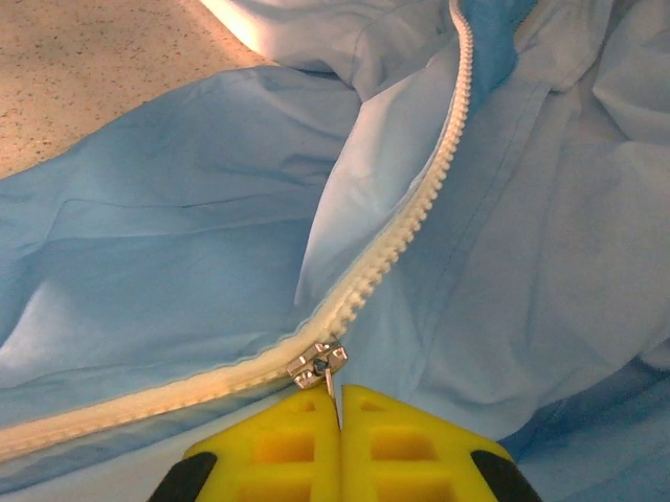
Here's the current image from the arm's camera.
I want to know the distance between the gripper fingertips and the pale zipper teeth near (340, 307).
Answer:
0.9 inches
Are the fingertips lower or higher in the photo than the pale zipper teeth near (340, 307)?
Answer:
lower
